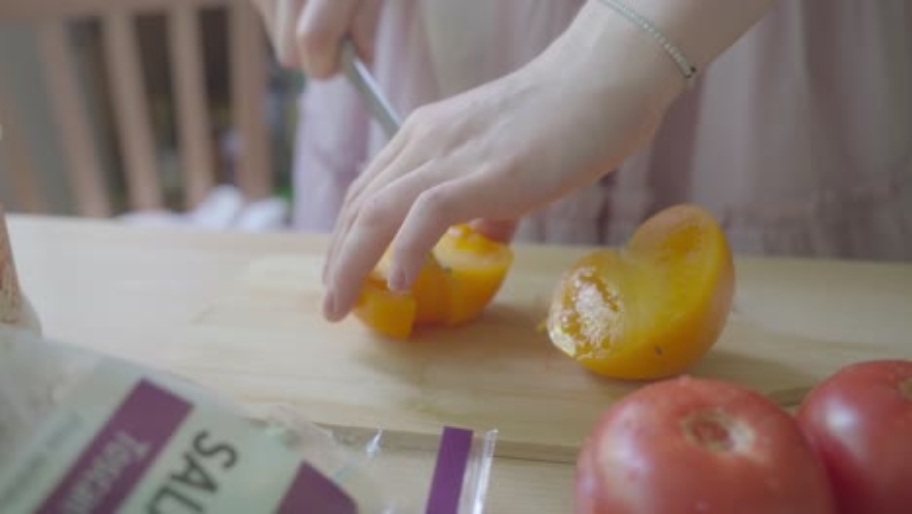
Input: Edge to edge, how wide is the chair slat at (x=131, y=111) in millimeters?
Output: 27 mm.
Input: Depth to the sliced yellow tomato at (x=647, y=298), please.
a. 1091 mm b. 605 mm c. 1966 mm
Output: b
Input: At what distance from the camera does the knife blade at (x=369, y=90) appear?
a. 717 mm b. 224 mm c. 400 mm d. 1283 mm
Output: a
